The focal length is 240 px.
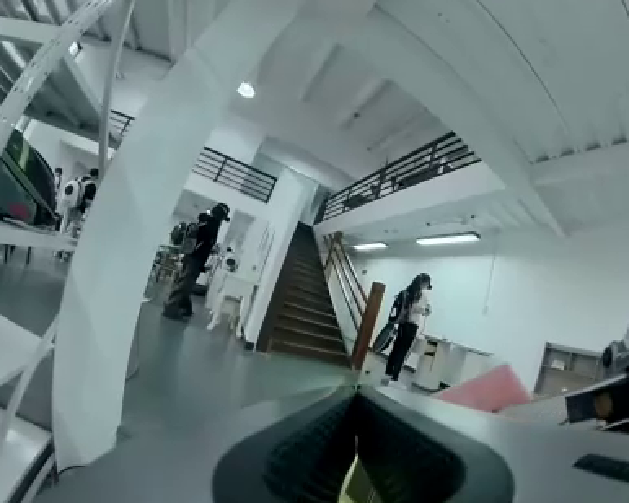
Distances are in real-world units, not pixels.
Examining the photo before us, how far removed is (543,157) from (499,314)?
202.1cm

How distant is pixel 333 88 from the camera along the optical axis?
4.352m

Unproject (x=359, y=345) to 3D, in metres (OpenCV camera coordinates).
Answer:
(0.567, 1.240, 3.051)

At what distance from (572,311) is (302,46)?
5.474 metres

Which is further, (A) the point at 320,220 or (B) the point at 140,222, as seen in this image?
(A) the point at 320,220

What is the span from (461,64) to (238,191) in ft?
17.340

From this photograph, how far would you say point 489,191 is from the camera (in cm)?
208.1

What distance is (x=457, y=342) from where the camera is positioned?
277.6 cm

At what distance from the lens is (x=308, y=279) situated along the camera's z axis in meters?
4.333

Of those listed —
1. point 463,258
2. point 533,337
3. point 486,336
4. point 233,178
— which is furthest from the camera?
point 233,178

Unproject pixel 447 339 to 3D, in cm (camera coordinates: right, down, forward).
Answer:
(175.2, 118.1, 287.4)

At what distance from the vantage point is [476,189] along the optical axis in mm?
2262

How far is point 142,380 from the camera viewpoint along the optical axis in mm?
1261

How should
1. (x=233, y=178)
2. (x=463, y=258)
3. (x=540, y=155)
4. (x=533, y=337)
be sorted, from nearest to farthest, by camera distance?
(x=540, y=155)
(x=533, y=337)
(x=463, y=258)
(x=233, y=178)

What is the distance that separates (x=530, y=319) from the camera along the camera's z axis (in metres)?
2.227

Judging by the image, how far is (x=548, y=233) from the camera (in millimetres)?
2334

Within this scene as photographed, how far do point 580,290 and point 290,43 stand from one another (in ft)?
18.196

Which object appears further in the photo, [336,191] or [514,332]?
[336,191]

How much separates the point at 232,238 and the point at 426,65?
5.087 meters

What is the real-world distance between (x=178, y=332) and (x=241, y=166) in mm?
4490

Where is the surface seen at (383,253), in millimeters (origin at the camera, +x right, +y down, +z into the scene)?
(1424, 28, 4953)

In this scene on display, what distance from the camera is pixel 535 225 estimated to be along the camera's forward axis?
2.510 metres

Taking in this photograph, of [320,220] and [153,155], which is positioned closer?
[153,155]
